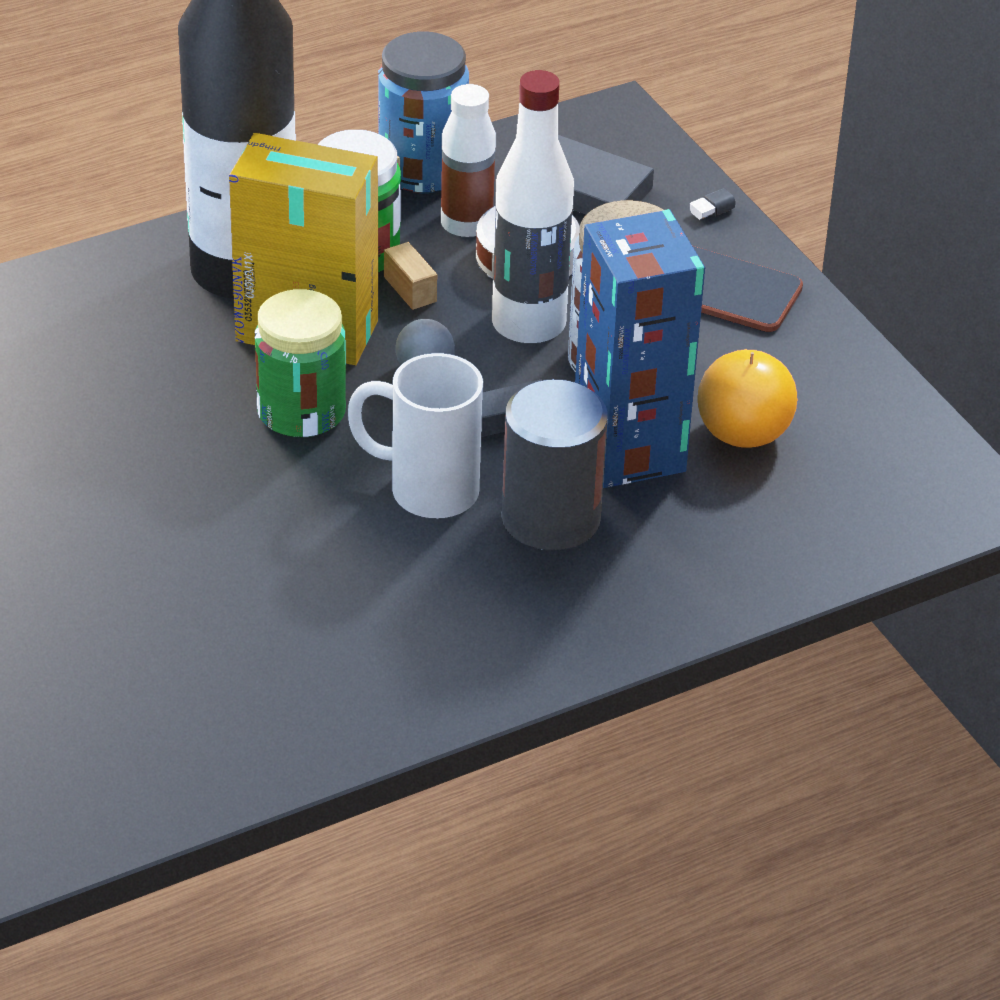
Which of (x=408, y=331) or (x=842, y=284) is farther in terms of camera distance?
(x=842, y=284)

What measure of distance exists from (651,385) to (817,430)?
0.585 ft

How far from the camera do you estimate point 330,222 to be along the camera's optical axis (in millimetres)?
2288

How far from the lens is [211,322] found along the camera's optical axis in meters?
2.412

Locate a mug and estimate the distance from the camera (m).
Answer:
(429, 433), 2.193 m

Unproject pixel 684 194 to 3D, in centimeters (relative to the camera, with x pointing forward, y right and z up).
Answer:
(255.7, 15.7, 26.0)

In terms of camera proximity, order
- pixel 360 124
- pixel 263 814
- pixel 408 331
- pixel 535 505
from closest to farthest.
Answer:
pixel 263 814
pixel 535 505
pixel 408 331
pixel 360 124

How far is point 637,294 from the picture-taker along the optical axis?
215.8 cm

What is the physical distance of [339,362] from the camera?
227.8cm

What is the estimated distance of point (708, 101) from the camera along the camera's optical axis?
3.799 m

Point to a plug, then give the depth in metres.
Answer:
(713,204), 2.526 metres

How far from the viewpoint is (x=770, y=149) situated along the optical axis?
372.7 centimetres

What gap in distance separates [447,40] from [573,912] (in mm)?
838

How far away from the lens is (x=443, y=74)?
2469mm

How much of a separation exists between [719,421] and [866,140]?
640 mm

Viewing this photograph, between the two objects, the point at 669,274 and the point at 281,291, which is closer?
the point at 669,274

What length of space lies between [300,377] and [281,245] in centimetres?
11.8

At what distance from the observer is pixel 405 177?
2.532 metres

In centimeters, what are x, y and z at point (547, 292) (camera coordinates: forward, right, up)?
(237.3, 3.7, 16.4)
